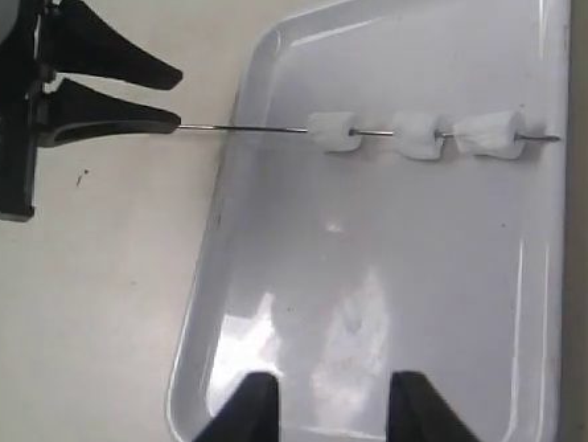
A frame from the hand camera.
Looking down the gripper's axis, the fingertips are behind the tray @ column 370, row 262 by 0.184 meters.
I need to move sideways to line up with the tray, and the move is 0.018 meters right.
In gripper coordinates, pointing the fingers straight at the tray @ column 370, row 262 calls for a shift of 0.018 meters right and 0.043 meters down.
